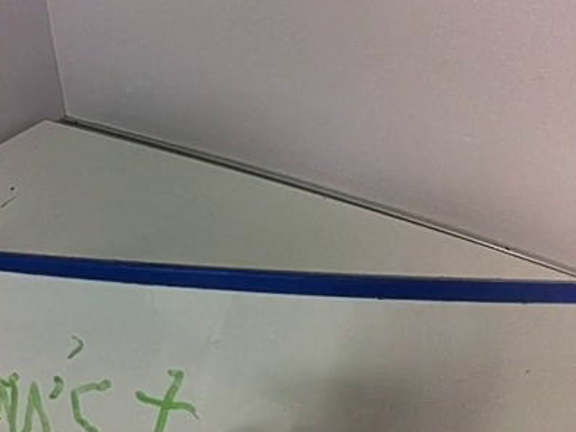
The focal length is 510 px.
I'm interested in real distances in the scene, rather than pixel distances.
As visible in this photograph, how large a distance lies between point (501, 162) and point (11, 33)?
26.95 inches

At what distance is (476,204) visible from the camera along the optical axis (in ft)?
1.75

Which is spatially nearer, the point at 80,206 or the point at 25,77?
the point at 80,206

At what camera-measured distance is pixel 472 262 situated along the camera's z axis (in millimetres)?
475

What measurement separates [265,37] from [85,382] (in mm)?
485

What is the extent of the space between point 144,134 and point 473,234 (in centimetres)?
47.8

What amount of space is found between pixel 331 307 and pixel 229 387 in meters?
0.04

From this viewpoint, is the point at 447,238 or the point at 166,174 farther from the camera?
the point at 166,174

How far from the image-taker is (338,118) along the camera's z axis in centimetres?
56.4

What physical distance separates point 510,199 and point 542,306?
1.327 feet

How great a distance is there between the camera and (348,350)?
0.464 feet

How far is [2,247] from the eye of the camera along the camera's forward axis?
0.46 metres

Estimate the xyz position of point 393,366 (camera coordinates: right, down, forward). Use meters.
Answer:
(0.031, 0.043, 0.142)

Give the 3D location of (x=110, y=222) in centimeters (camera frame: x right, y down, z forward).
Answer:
(-18.5, 0.7, 50.7)

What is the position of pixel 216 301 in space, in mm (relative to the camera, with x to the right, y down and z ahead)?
(-20, 24, 140)

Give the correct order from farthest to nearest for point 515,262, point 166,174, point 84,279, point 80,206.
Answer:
point 166,174 → point 80,206 → point 515,262 → point 84,279

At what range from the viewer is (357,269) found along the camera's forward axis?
462mm

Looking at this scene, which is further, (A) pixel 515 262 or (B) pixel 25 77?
(B) pixel 25 77

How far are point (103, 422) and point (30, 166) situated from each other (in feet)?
1.81

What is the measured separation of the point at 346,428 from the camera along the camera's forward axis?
0.471 ft

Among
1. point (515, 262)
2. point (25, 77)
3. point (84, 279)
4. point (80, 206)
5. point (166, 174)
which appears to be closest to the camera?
point (84, 279)

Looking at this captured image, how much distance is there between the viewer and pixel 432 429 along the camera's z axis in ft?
0.47

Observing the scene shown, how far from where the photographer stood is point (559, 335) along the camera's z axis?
14.1 cm
